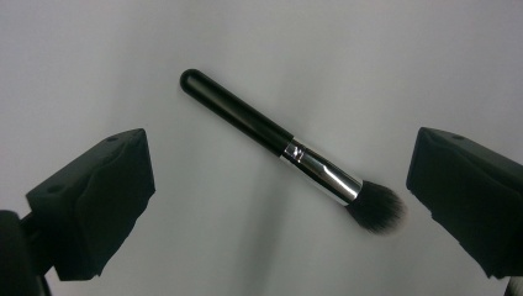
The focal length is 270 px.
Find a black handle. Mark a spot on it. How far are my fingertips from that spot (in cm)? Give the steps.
Where the fingertips would meet: pixel (285, 152), depth ≈ 11.2 cm
Black handle: pixel (204, 89), depth ≈ 16.3 cm
Ahead = object depth - fingertip depth = 16.3 - 11.2 = 5.1 cm
Right of the fingertips ≈ -4.5 cm
Down from the fingertips ≈ -3.8 cm
Straight-line distance = √(ahead² + right² + down²) = √(5.1² + (-4.5)² + (-3.8)²) = 7.8 cm
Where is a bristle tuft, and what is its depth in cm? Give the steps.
Position in the image: (376, 210)
Edge pixels: (358, 195), (397, 223)
Apparent span = √((397 - 358)² + (223 - 195)²) = 48 px
Physical span ≈ 2.9 cm
Depth = focal length × physical span / apparent span = 270 × 2.9 / 48 = 16.3 cm
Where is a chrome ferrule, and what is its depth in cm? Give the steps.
Position in the image: (341, 184)
Edge pixels: (284, 150), (356, 195)
Apparent span = √((356 - 284)² + (195 - 150)²) = 85 px
Physical span ≈ 5.1 cm
Depth = focal length × physical span / apparent span = 270 × 5.1 / 85 = 16.2 cm
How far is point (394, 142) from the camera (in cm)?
17.7
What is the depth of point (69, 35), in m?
0.179
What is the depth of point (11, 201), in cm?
18.6
